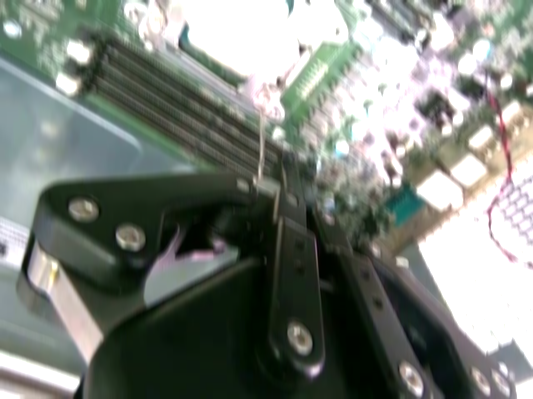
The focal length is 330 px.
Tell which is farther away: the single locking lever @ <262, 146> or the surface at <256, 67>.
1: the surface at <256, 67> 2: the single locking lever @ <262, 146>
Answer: 2
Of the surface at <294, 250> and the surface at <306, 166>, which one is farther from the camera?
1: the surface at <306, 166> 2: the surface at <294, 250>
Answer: 1
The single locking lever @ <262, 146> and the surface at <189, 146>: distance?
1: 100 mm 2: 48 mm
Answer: 2
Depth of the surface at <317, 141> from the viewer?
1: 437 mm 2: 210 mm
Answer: 2
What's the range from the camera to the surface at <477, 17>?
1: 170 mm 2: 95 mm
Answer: 1
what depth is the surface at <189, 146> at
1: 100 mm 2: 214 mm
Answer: 2
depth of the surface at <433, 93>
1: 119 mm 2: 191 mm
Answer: 2
